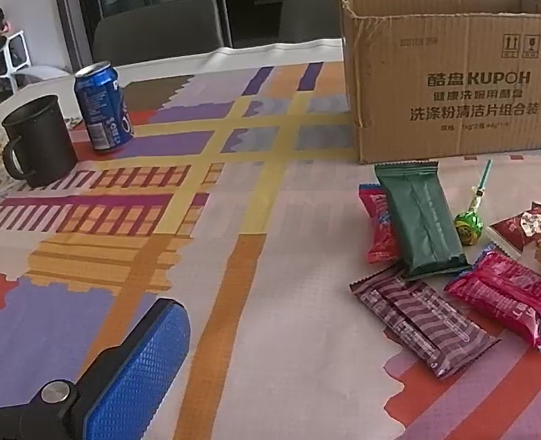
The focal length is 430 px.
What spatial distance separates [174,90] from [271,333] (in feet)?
1.776

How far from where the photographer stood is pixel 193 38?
96.6cm

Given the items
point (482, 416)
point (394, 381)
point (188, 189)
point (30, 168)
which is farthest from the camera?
point (30, 168)

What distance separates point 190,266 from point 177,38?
809 millimetres

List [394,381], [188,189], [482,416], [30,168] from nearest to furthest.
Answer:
[482,416]
[394,381]
[188,189]
[30,168]

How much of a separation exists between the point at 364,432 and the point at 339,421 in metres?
0.015

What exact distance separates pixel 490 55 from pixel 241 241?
0.269 m

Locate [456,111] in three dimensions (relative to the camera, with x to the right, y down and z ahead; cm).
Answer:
(17.0, -10.0, 35.7)

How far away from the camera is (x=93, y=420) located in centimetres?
6.9

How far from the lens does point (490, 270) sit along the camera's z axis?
25.3 centimetres

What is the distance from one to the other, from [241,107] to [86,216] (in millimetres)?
268

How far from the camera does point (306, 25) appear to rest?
2.692 ft

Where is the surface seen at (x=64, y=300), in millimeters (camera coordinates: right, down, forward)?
(-178, 70, 331)

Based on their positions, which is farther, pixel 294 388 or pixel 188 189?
pixel 188 189

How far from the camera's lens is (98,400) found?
0.243 ft

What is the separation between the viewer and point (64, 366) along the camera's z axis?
0.276m

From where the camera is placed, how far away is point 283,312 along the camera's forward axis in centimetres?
28.5

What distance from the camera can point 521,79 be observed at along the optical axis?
32.6cm

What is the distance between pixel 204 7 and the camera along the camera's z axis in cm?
94.4

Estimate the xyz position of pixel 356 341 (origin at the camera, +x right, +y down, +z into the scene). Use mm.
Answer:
(51, 77, 255)

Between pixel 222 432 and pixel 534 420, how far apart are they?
172 millimetres

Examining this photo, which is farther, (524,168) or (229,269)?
(524,168)

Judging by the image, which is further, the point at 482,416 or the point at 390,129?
the point at 390,129
